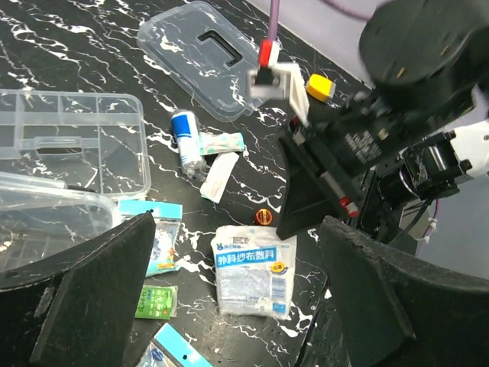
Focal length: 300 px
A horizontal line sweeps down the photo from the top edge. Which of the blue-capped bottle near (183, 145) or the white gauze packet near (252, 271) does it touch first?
the blue-capped bottle
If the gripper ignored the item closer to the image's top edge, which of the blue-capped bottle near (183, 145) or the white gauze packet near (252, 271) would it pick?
the white gauze packet
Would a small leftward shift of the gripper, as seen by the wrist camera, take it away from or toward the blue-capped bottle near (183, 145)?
toward
